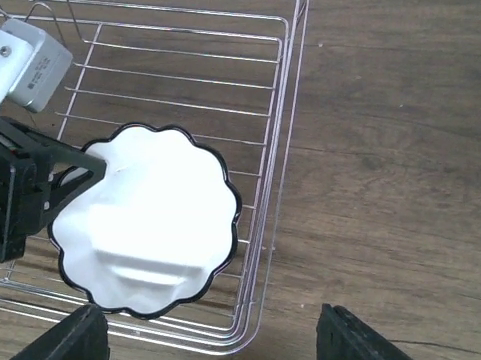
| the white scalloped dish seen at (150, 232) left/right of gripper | Left. |
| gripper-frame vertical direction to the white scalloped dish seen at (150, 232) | Down. |
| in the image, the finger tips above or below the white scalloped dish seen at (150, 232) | Below. |
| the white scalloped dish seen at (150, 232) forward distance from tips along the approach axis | 190mm. |
